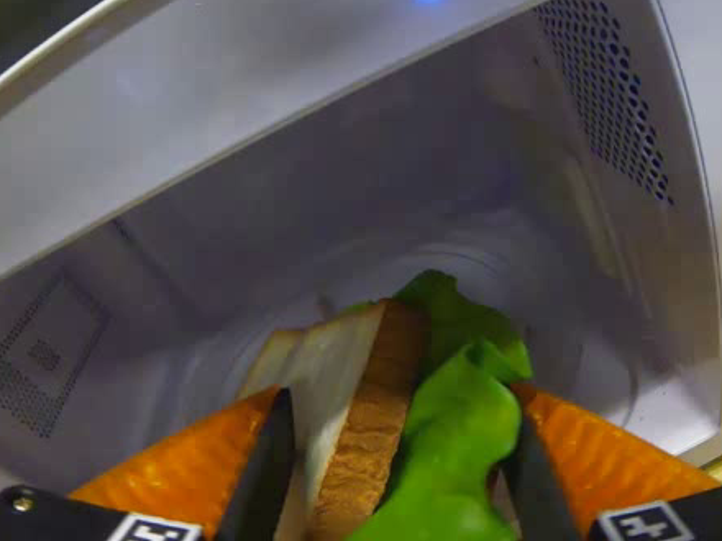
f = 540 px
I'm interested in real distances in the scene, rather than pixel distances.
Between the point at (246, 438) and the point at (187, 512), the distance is 33 millimeters.
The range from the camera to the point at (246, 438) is 117 millimeters.
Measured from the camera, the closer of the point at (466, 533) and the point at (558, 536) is the point at (558, 536).
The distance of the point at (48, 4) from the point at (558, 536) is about 474 millimeters.
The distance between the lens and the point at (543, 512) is 91 millimeters.
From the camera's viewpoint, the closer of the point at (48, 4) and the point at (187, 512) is the point at (187, 512).
